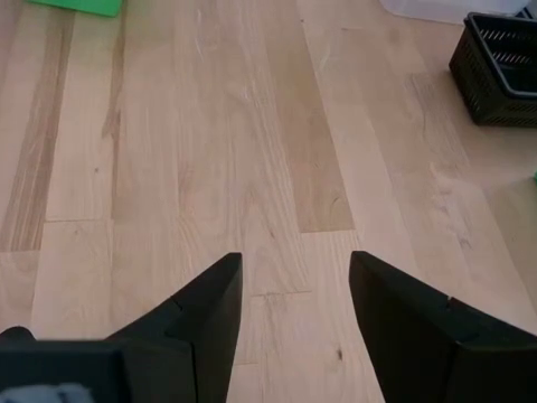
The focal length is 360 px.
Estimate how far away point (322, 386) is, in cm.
23.5
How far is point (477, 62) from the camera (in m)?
0.357
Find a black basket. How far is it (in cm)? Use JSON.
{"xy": [533, 68], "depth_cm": 42.2}
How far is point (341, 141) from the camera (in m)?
0.335
